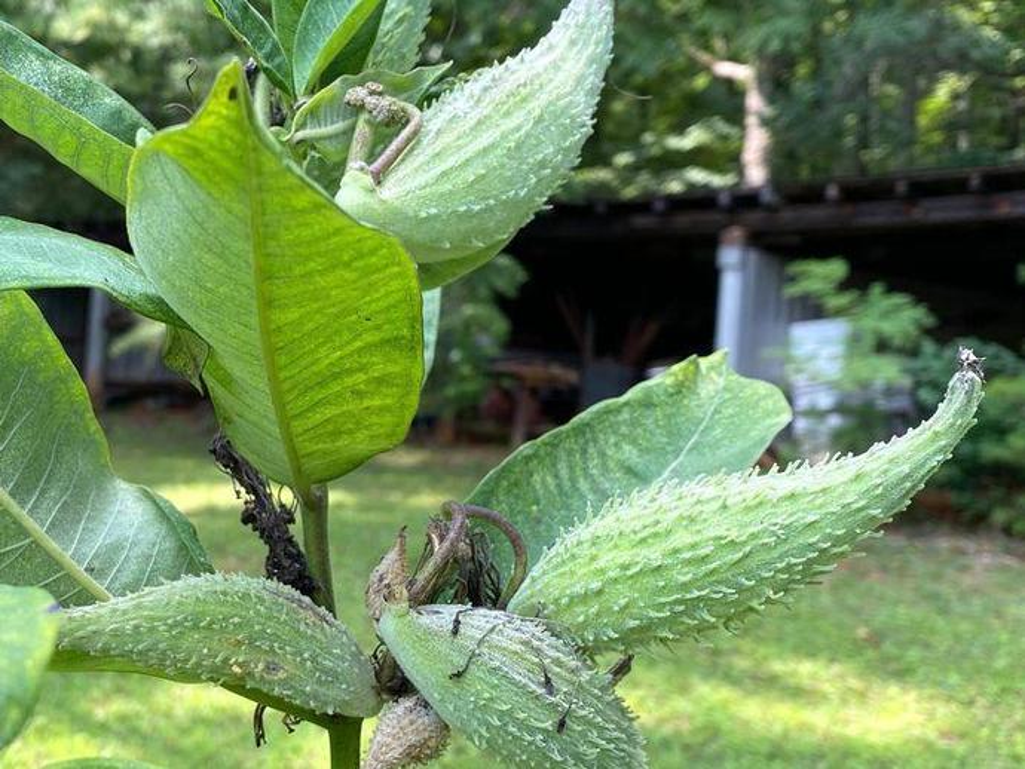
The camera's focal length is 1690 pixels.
The green seed pod @ (733,536) is at a depth of 32.9 centimetres.
The leaf with hole @ (277,293) is at a depth of 31.1 centimetres.
The green stem @ (318,544) sits 37.1 centimetres from the camera.
The surface at (770,509) is at a depth of 33.0 centimetres.
The segment joining the leaf with hole @ (277,293) and the green seed pod @ (733,536) has a length of 9.9 centimetres.
The surface at (266,42) has a depth from the camera of 37.4 centimetres.
The surface at (400,169) lies at roughly 33.6 centimetres from the camera.
Looking through the camera, the surface at (652,530) is about 33.6 centimetres away.
